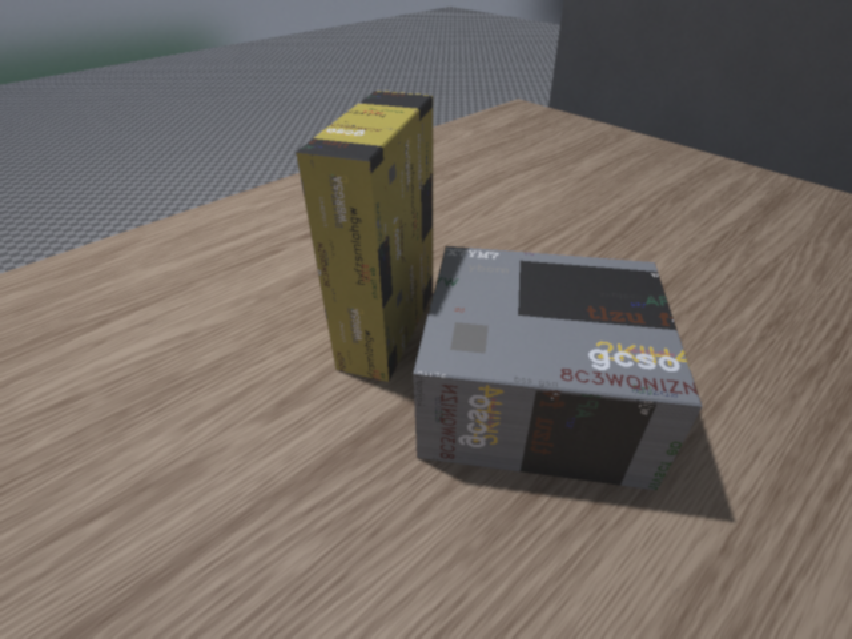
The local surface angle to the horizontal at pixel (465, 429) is 90 deg.
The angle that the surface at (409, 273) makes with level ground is 90 deg.
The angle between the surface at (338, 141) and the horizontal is 0 deg.
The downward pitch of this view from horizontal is 41 deg.
